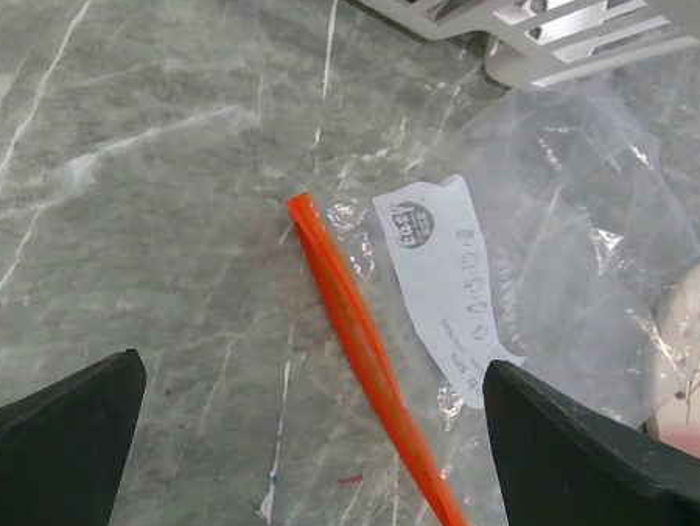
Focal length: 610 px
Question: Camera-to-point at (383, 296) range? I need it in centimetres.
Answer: 33.7

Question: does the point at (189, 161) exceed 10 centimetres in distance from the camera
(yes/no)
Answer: yes

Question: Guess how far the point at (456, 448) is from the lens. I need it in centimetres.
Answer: 36.7

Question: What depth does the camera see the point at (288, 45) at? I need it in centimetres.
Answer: 32.1

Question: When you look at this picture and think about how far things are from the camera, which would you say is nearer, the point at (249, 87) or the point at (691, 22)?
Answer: point at (691, 22)

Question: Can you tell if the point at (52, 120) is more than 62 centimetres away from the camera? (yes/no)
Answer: no

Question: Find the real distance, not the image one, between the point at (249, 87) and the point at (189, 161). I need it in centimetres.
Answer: 5.1

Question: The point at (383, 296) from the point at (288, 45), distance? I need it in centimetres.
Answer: 14.1

